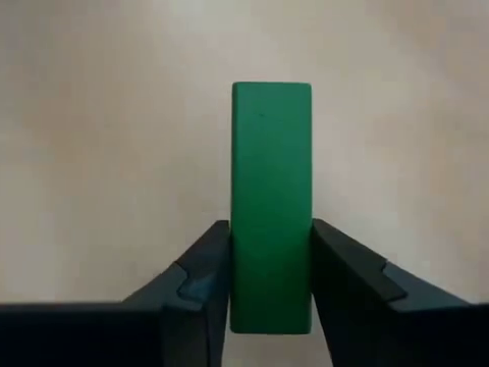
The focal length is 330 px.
Q: What's the camera depth reading for the long green block? No need to be exact. Tell me briefly.
A: Approximately 4 inches.
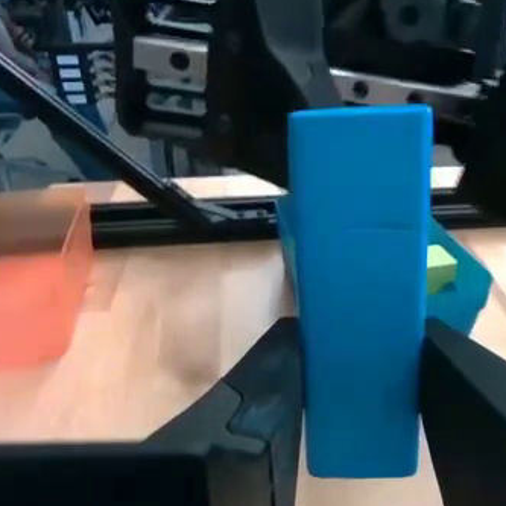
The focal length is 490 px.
Q: What's the camera depth reading for the long blue block? No need to be exact. Tell me briefly.
A: Approximately 4 inches.
